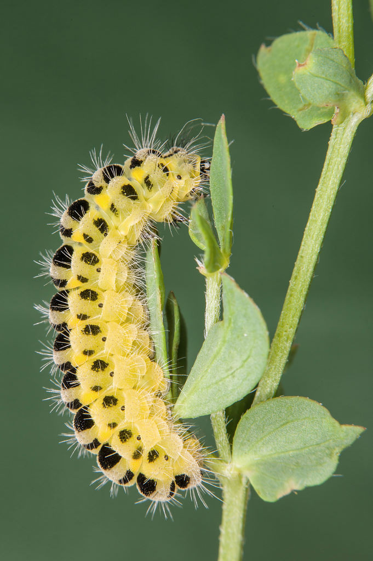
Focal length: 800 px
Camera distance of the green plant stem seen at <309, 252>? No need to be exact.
4 centimeters
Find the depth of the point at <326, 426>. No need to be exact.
4 centimeters
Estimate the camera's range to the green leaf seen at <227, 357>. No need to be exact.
4 centimeters
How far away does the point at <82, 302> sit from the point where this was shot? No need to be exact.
5 centimeters
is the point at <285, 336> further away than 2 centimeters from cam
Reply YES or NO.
YES
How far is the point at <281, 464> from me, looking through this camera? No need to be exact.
4 centimeters
